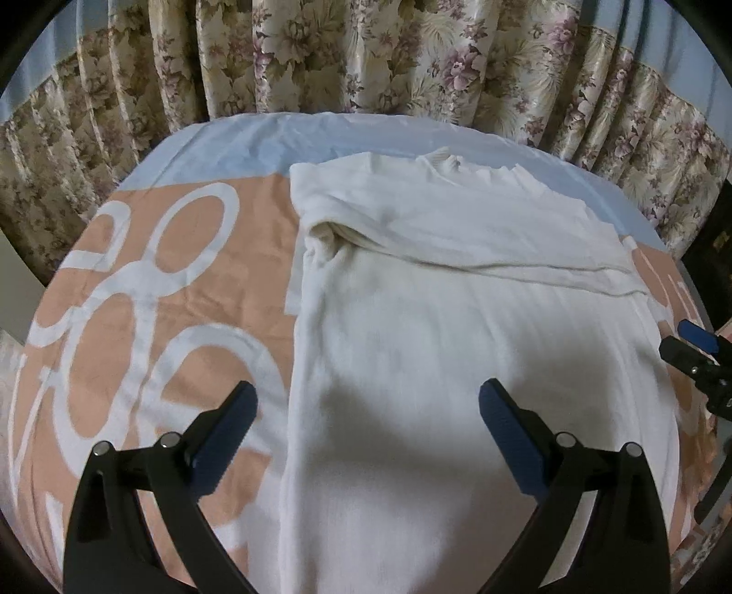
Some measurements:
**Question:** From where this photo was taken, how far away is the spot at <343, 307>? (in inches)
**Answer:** 7.2in

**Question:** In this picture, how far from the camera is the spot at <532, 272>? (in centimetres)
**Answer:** 21.6cm

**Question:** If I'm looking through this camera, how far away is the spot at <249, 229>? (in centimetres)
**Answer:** 22.9cm

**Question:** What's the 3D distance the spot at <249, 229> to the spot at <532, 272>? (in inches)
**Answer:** 10.0in

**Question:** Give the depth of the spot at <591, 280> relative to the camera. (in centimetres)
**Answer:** 22.2cm

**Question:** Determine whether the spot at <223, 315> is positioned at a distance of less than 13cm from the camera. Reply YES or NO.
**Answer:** NO

